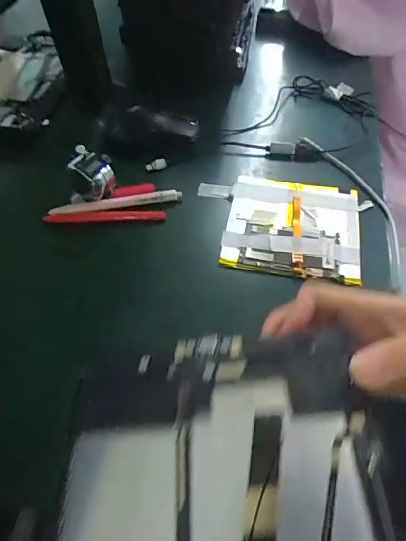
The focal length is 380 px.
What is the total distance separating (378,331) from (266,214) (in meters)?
0.22

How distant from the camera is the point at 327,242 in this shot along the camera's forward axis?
36.3cm

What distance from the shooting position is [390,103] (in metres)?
0.69

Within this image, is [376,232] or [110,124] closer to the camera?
[376,232]

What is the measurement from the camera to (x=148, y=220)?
0.40 metres

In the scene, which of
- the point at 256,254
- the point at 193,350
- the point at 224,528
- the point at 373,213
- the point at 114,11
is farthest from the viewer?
the point at 114,11

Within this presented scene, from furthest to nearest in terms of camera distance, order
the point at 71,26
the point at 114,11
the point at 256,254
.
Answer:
the point at 114,11, the point at 71,26, the point at 256,254

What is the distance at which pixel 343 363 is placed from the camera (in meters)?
0.19

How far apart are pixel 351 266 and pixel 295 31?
49.0 centimetres

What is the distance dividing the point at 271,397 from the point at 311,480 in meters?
0.04

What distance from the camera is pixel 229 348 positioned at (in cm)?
20.7

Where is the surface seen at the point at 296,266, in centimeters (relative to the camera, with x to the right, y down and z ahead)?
(8.6, -0.4, 34.9)

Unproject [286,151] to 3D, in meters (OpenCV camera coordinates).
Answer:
(0.098, -0.140, 0.447)

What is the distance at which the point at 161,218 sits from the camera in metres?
0.40

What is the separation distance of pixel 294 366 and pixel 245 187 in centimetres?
26.5

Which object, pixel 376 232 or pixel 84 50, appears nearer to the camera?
pixel 376 232

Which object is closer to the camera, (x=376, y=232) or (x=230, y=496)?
(x=230, y=496)

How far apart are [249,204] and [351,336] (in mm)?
229

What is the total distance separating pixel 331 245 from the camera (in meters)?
0.36

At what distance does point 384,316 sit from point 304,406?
68 mm

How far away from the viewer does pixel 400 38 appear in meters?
0.60

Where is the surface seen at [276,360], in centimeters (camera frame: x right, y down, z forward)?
(3.9, 4.7, 20.0)

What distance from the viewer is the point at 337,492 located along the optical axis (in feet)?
0.53
